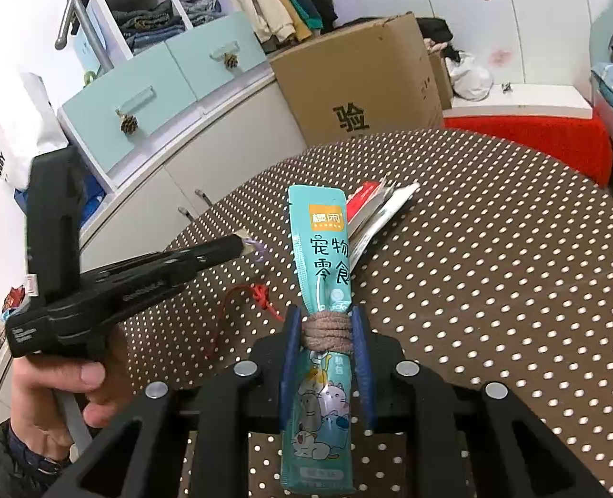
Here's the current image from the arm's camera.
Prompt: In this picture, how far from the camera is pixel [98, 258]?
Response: 0.558 metres

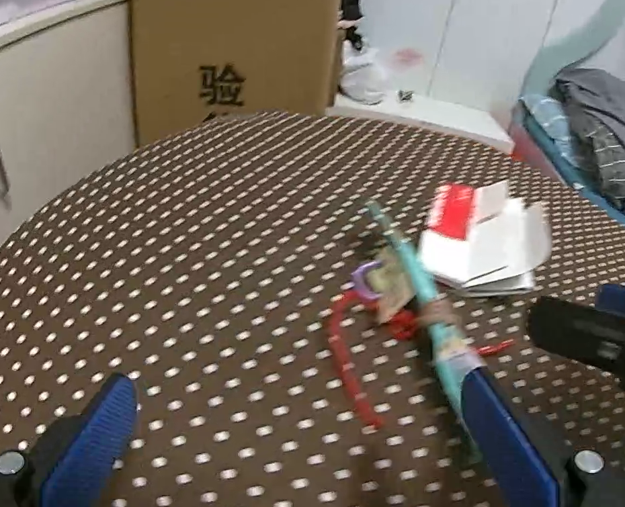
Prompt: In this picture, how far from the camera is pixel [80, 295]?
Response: 0.190 metres

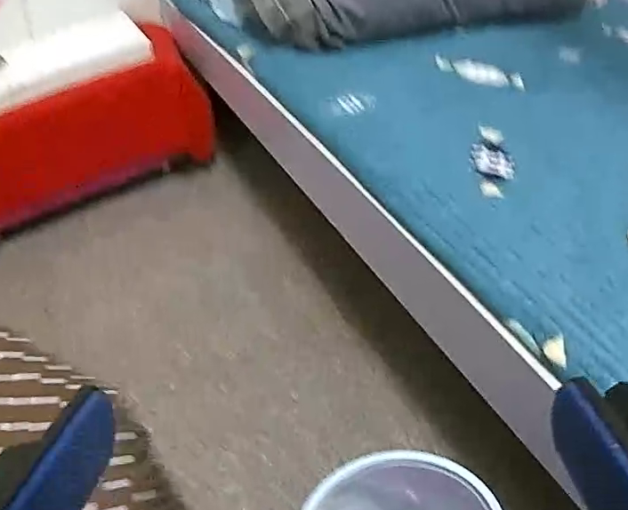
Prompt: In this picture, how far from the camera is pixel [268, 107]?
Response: 0.977 metres

